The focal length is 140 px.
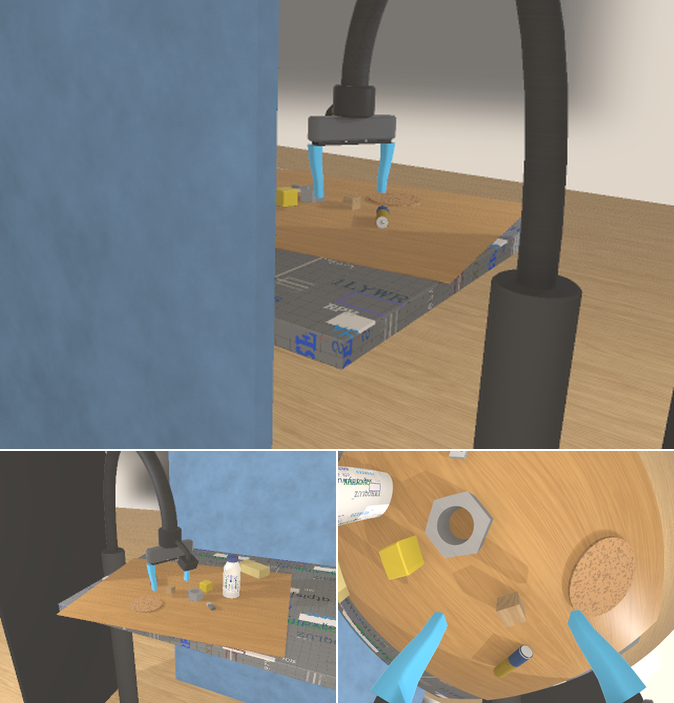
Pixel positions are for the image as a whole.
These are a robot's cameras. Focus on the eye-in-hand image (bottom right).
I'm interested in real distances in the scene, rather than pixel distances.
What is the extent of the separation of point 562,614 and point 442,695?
1.409 feet

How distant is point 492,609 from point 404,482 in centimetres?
14.2

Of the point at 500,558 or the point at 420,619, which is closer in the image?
the point at 500,558

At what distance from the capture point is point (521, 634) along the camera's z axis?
142 millimetres

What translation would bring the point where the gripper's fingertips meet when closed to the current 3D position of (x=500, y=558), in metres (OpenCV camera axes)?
(-0.005, -0.049, 0.002)

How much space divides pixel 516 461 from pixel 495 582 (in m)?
0.10

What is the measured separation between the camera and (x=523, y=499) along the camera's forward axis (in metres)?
0.09

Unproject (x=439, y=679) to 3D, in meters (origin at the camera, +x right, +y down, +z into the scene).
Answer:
(-0.141, 0.218, 0.215)

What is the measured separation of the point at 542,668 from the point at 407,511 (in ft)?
0.85

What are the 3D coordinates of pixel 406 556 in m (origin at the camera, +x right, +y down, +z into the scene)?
(-0.073, -0.015, 0.083)

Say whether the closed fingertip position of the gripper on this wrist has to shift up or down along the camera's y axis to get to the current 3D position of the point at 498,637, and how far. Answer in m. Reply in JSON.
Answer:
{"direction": "down", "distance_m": 0.032}

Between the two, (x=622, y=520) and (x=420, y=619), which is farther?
(x=420, y=619)

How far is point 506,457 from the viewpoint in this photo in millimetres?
73

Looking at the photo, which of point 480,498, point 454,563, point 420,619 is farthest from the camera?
point 420,619

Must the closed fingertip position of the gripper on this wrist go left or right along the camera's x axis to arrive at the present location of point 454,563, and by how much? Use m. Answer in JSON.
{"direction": "left", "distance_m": 0.043}

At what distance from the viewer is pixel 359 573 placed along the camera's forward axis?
111 millimetres

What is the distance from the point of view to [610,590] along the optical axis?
0.12 m

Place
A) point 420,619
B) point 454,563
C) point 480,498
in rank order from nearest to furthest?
point 480,498
point 454,563
point 420,619

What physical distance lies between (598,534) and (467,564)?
4.42 inches

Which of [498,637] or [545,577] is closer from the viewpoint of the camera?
[545,577]

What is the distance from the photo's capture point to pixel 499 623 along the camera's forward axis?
134 mm

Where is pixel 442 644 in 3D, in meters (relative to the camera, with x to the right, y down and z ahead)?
(-0.083, 0.088, 0.154)

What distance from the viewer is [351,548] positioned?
0.10 metres

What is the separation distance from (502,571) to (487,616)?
50mm

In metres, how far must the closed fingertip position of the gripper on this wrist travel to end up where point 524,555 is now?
0.05

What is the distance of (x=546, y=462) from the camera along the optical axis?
0.243 feet

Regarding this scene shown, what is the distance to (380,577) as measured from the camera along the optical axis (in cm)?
11.3
